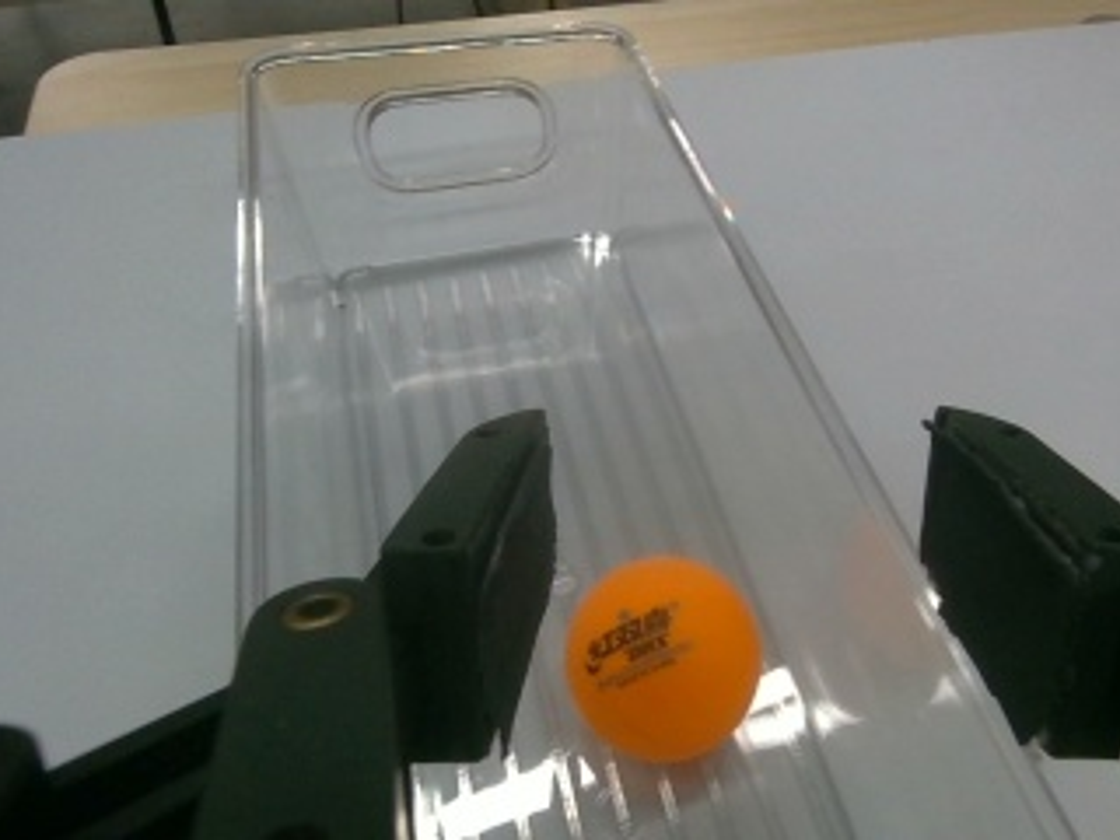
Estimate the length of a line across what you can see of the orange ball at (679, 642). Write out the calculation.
True size ≈ 3.9 cm
Edges: (595, 727), (733, 589)
Size in pixels = sqrt((733 - 595)^2 + (727 - 589)^2) = 195 px
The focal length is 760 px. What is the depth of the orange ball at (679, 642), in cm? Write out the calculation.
Distance = focal length * true size / size in pixels = 760 * 3.9 / 195 = 15.2 cm
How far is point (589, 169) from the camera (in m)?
0.241
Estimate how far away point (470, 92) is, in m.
0.212
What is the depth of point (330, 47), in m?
0.194
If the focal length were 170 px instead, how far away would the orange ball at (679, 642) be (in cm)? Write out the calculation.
Distance = focal length * true size / size in pixels = 170 * 3.9 / 195 = 3.4 cm
